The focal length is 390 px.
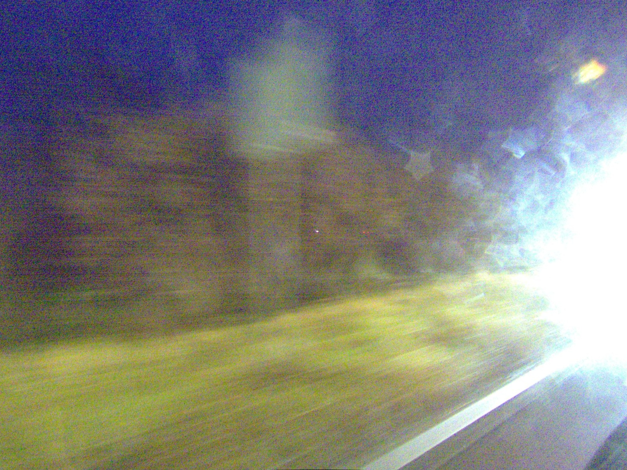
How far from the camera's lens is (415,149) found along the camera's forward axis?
13479mm

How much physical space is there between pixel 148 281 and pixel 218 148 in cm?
484

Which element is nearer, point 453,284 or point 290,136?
point 290,136

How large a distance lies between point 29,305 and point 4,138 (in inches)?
101

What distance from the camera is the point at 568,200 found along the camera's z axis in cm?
7603

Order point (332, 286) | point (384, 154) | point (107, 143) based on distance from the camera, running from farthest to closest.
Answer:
1. point (384, 154)
2. point (332, 286)
3. point (107, 143)

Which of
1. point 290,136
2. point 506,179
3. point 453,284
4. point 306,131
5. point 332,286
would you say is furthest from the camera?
point 506,179

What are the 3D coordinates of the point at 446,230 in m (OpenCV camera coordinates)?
(4.55, -0.16, 13.15)

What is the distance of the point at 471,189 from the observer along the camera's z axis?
13602mm

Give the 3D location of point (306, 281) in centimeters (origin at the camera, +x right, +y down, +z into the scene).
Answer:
(-18, 118, 1040)

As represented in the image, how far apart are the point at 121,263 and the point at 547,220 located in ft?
275

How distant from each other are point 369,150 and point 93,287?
9.20 metres

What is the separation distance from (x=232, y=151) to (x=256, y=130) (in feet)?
20.1

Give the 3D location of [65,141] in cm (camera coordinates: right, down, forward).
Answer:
(-522, -189, 827)

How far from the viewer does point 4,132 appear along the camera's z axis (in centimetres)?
617

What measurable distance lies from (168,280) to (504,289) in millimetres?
6498

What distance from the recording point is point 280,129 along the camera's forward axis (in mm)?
3459

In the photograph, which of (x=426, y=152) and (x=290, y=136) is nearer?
(x=290, y=136)

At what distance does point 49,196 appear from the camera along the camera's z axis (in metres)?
6.54

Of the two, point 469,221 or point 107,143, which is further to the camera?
point 469,221

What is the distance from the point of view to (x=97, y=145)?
631 centimetres

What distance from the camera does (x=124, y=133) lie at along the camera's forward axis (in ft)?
22.2

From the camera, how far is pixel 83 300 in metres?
5.39
